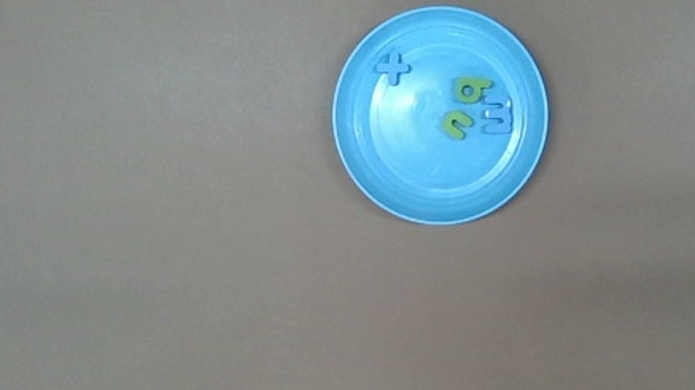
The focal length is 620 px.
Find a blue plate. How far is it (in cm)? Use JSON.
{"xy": [439, 109], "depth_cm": 58.6}
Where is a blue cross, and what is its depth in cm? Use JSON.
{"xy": [393, 69], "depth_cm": 58.0}
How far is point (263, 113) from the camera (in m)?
0.601
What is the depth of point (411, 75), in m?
0.582
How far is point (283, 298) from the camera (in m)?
0.631
